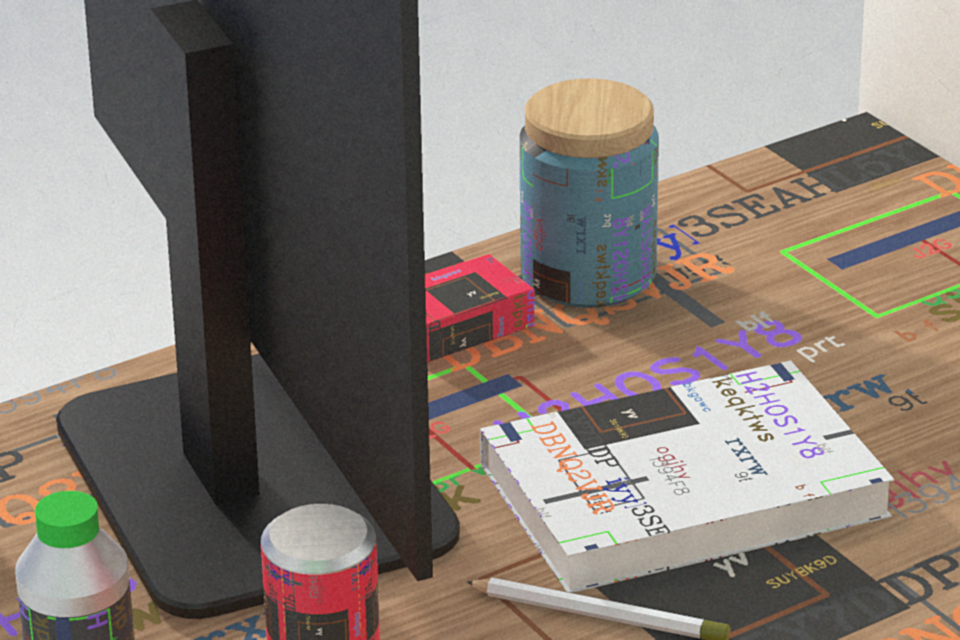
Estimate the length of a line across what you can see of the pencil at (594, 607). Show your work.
Real size ~ 14.1 cm
Edges: (467, 582), (729, 634)
Size in the image = sqrt((729 - 467)**2 + (634 - 582)**2) = 267 px
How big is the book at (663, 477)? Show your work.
Real size ~ 19.0 cm
Edges: (513, 513), (853, 433)
Size in the image = sqrt((853 - 513)**2 + (513 - 433)**2) = 349 px
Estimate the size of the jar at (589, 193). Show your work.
Real size ~ 13.5 cm
Edges: (589, 78), (589, 307)
Size in the image = 307 - 78 = 229 px
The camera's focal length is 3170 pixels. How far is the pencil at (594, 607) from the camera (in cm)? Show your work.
Distance = focal length * real size / size in the image = 3170 * 14.1 / 267 = 167.4 cm
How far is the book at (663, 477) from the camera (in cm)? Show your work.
Distance = focal length * real size / size in the image = 3170 * 19.0 / 349 = 172.6 cm
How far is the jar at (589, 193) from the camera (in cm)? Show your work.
Distance = focal length * real size / size in the image = 3170 * 13.5 / 229 = 186.9 cm
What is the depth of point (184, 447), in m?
1.734
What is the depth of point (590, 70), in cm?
399.8
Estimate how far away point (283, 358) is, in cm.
160.8
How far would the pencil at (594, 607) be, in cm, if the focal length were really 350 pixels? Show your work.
Distance = focal length * real size / size in the image = 350 * 14.1 / 267 = 18.5 cm
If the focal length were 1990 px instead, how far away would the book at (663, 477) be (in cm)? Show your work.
Distance = focal length * real size / size in the image = 1990 * 19.0 / 349 = 108.3 cm
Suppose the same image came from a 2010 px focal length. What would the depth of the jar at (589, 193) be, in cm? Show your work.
Distance = focal length * real size / size in the image = 2010 * 13.5 / 229 = 118.5 cm
